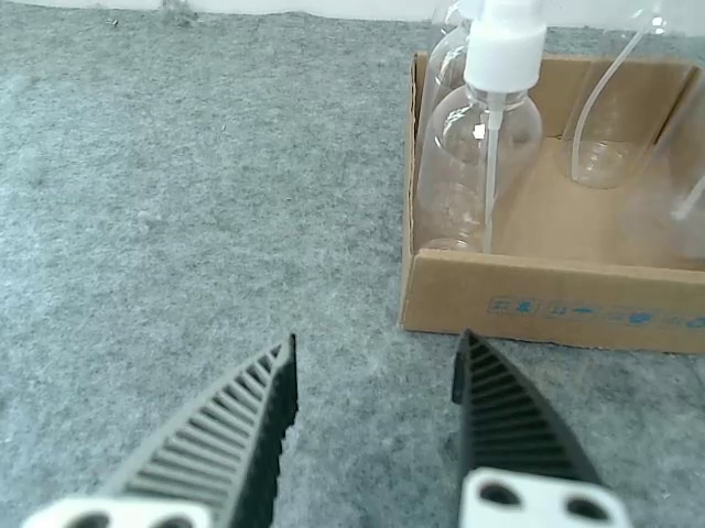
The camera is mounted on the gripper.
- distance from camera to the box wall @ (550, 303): 19.8 centimeters
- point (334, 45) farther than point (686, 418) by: 19.9 centimeters
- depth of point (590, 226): 27.5 centimeters
